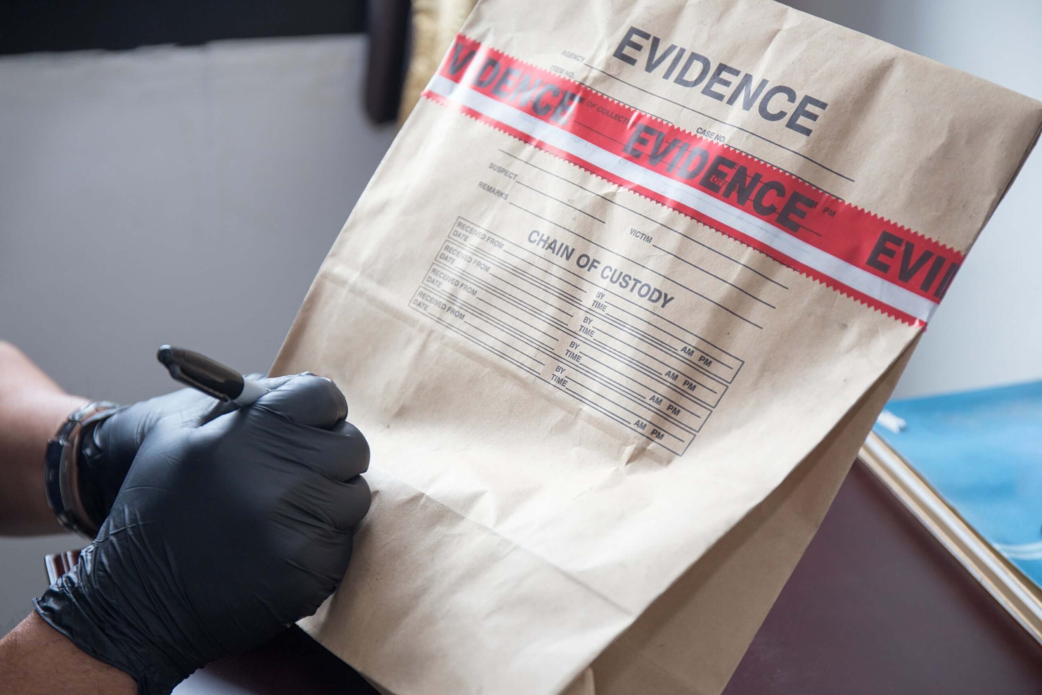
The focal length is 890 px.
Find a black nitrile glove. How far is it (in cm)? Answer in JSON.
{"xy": [130, 435], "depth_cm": 46.1}
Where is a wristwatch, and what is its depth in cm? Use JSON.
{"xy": [70, 468], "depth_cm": 49.9}
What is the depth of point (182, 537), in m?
0.381
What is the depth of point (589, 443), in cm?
36.7
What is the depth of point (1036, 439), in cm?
51.0
